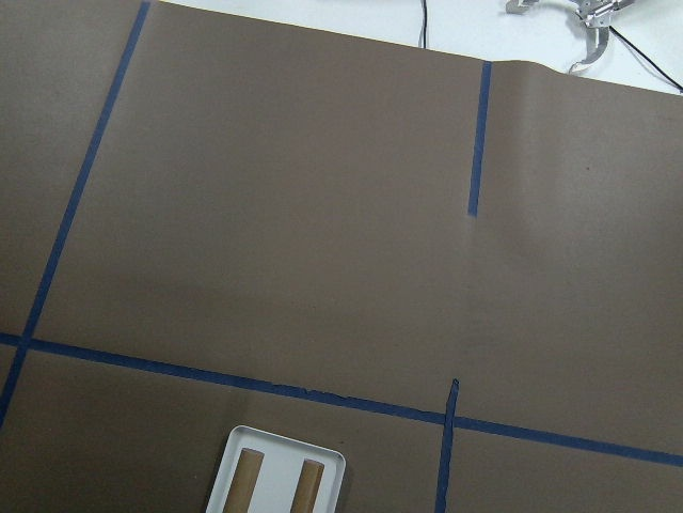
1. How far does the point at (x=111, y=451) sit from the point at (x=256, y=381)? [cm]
Straight line: 13.9 cm.
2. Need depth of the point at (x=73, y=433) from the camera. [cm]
The point at (x=73, y=433) sits about 44.3 cm away.
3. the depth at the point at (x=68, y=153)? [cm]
51.7 cm or so.
